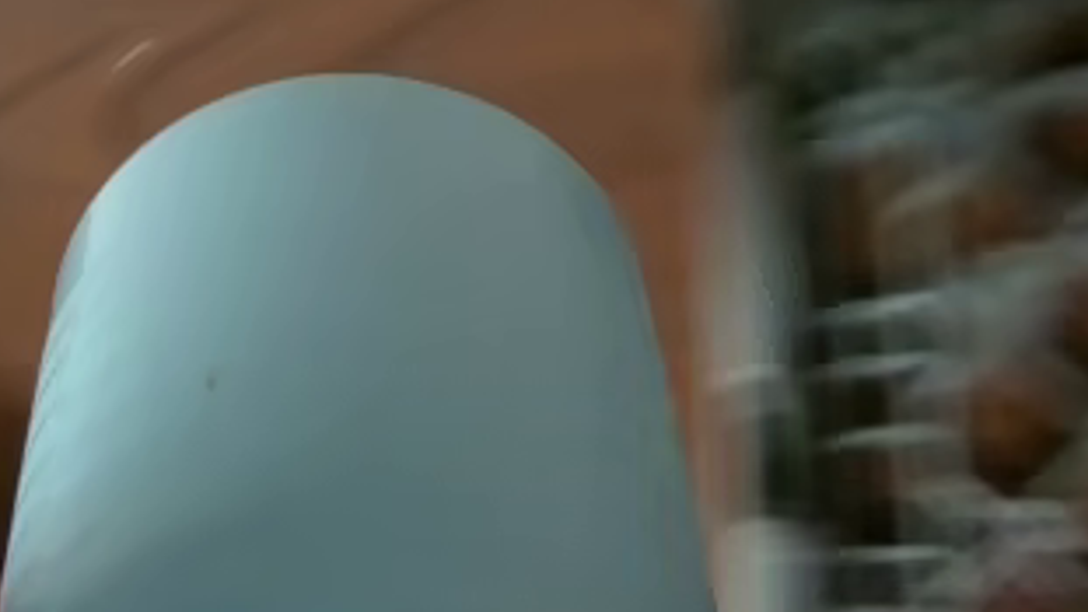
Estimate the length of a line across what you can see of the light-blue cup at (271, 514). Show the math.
Physical size ≈ 5.6 cm
Opposite edges: (19, 514), (694, 514)
Size in pixels = 694 − 19 = 675 px
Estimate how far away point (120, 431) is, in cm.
8.9
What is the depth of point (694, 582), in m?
0.09
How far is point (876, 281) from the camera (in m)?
0.32
